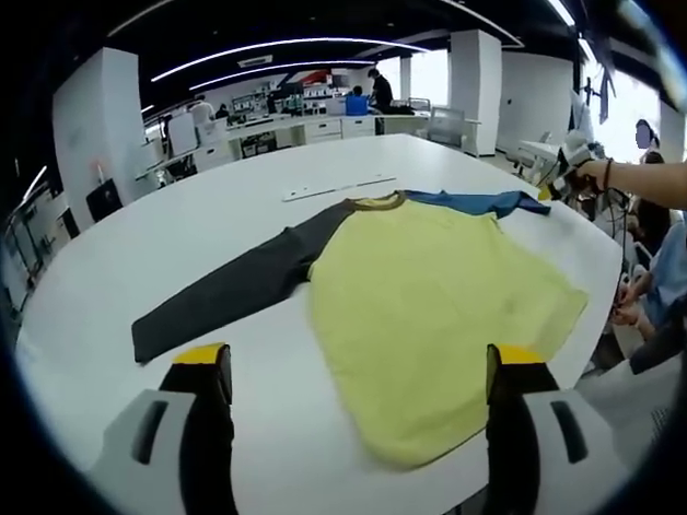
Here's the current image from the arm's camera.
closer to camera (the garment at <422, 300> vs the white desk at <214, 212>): the garment
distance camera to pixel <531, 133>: 117.7 inches
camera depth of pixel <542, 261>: 10.7 inches
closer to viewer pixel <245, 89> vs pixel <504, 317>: pixel <504, 317>
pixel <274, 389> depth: 7.2 inches
